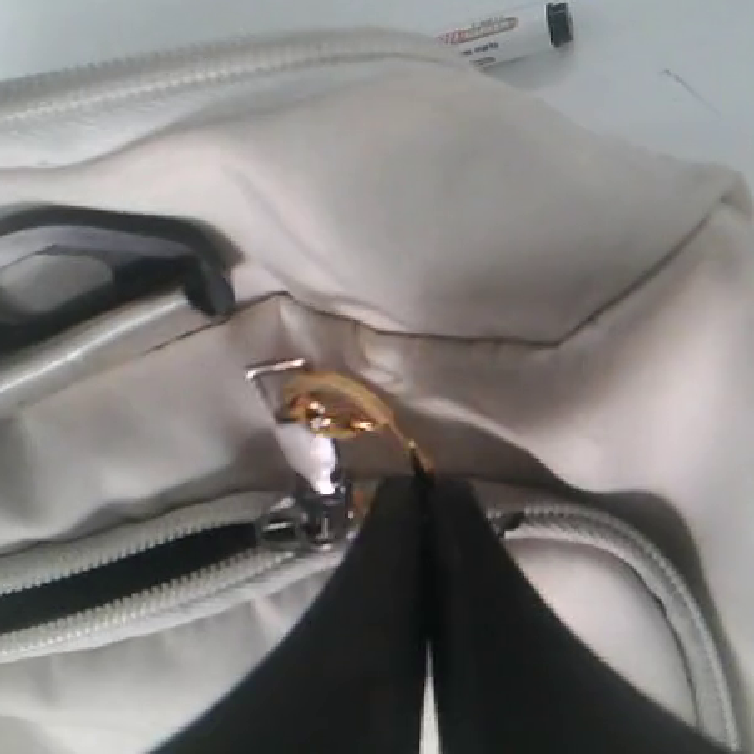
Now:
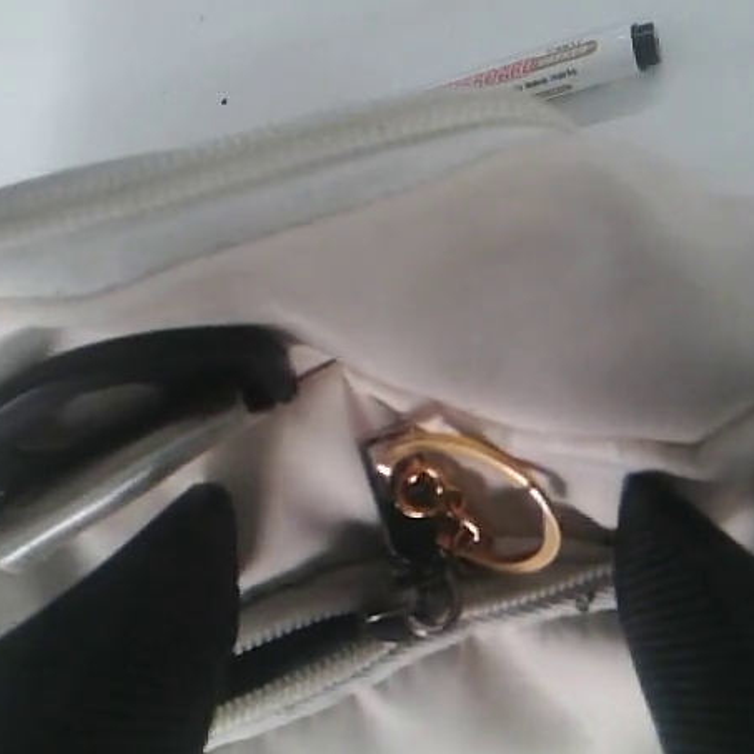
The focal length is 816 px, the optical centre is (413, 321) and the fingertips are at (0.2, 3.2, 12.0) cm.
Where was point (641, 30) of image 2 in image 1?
[556, 9]
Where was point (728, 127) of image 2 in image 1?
[630, 99]
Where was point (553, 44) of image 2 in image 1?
[477, 18]
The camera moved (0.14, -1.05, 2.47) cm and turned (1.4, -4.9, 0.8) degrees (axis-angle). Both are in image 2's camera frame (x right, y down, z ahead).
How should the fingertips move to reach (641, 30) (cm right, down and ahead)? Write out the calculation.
In image 1: (556, 9)
Lens distortion: small, but there's too little parallax to triangulate reliably
Depth ≈ 24.5 cm
Right of the camera = (x - centre x) × depth / focal length = (641 - 413) × 24.5 / 816 = 6.8 cm
Down from the camera = (y - centre y) × depth / focal length = (30 - 321) × 24.5 / 816 = -8.7 cm
Offset = (right, down, depth) - fingertips = (6.8, -8.7, 24.5) - (0.2, 3.2, 12.0) = (6.6, -11.9, 12.5) cm
Is that point where the fingertips would close? no
